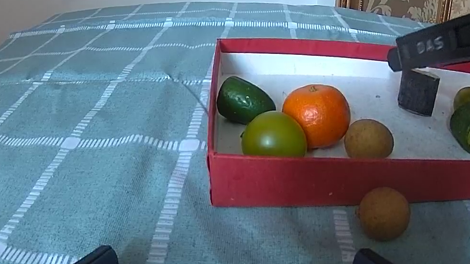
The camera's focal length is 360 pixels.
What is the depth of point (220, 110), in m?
0.246
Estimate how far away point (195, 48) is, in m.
0.396
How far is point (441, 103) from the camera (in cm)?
29.3
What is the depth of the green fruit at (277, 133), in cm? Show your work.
Physical span ≈ 3.4 cm
Edges: (244, 132), (305, 135)
Apparent span = √((305 - 244)² + (135 - 132)²) = 61 px
Distance = focal length · physical span / apparent span = 360 · 3.4 / 61 = 20.1 cm
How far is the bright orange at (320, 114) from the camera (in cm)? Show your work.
Physical span ≈ 4.0 cm
Edges: (301, 87), (339, 140)
Apparent span = √((339 - 301)² + (140 - 87)²) = 65 px
Distance = focal length · physical span / apparent span = 360 · 4.0 / 65 = 22.2 cm
